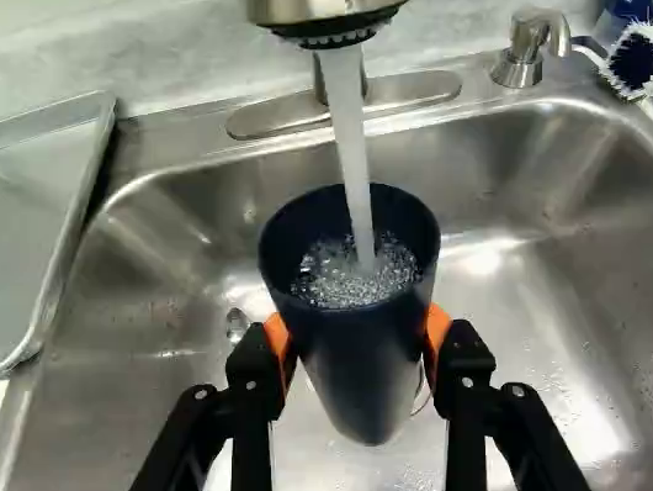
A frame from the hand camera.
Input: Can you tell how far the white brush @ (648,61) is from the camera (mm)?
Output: roughly 235 millimeters
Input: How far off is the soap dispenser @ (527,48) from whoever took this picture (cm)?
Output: roughly 27.8 centimeters
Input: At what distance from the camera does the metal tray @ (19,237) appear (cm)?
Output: roughly 30.5 centimeters
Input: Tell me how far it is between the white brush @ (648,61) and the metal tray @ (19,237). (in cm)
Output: roughly 61.0 centimeters
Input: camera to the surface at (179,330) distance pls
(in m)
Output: roughly 0.376 meters
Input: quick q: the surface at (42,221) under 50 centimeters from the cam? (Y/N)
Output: Y
